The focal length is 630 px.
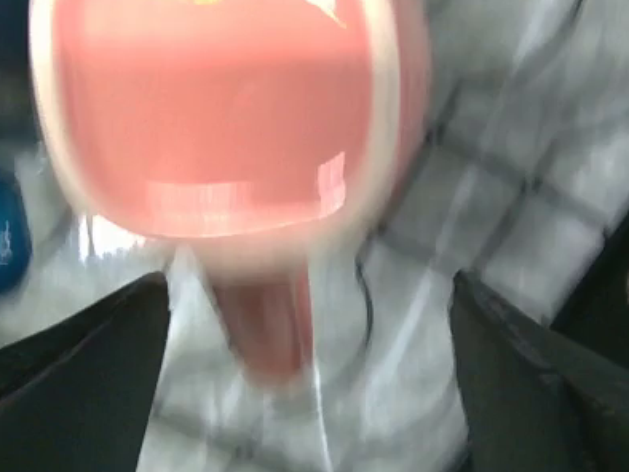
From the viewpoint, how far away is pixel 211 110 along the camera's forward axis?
8.3 cm

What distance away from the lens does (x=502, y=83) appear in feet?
0.690

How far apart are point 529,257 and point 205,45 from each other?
0.580 feet

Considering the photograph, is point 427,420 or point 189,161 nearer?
point 189,161

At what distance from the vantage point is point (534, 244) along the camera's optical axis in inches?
8.92

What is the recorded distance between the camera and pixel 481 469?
0.118 metres

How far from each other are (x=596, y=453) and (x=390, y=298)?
0.165 m

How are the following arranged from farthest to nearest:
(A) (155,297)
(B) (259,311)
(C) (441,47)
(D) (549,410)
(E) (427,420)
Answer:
(E) (427,420)
(C) (441,47)
(A) (155,297)
(B) (259,311)
(D) (549,410)

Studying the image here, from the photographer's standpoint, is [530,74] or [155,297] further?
[530,74]

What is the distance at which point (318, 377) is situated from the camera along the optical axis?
9.35 inches

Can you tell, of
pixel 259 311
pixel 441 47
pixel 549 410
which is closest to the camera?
pixel 549 410

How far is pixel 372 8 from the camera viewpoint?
0.080 m

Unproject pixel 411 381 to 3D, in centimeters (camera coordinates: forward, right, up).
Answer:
(24.1, 3.7, -5.6)

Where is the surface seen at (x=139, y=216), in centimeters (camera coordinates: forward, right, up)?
(8.8, -2.4, 0.3)

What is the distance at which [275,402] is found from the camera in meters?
0.238

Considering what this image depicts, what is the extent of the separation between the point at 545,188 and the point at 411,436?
103 millimetres

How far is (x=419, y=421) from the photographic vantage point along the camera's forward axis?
0.236m

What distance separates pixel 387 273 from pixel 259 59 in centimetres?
15.5

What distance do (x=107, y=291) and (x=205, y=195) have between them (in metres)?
0.155

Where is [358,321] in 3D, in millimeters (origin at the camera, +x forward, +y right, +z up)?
(233, 16, -32)

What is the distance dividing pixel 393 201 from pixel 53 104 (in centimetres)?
15.0

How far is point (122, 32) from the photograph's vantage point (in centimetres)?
8.1

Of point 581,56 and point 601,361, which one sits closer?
point 601,361
